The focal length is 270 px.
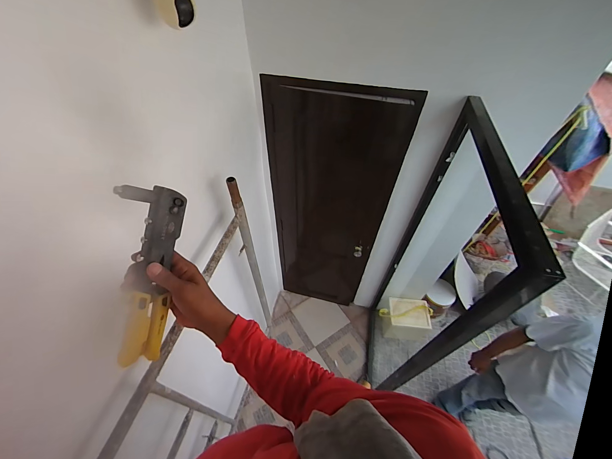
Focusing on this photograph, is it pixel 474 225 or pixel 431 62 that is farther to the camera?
pixel 474 225

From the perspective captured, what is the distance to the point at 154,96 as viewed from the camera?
726 millimetres

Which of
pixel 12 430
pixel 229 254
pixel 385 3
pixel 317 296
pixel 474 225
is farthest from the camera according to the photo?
pixel 317 296

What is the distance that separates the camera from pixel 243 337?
411 mm

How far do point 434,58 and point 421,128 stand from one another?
11.44 inches

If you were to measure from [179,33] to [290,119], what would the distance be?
27.19 inches

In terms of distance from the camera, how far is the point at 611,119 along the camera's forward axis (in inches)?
61.46

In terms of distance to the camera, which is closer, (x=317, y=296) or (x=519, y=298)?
(x=519, y=298)

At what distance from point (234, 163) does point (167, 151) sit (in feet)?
2.72

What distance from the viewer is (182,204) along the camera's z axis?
0.39 m

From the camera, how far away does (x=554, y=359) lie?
1.21 m

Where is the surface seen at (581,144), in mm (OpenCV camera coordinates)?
(1761, -544, 1704)

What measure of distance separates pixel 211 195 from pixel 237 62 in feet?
2.05

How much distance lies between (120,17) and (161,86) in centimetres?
16.6

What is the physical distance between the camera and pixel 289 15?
43.27 inches

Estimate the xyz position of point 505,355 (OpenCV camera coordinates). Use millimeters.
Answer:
(1067, 672, 1424)

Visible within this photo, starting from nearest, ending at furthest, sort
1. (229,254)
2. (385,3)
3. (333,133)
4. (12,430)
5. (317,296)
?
1. (12,430)
2. (385,3)
3. (229,254)
4. (333,133)
5. (317,296)

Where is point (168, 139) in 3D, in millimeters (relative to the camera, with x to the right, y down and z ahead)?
(-417, -273, 811)

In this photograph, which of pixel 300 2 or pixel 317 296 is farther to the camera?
pixel 317 296

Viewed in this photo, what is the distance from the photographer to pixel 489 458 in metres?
1.98

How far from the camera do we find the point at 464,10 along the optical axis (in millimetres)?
950

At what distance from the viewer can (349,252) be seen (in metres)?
2.17

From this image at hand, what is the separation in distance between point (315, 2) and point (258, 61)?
0.33m
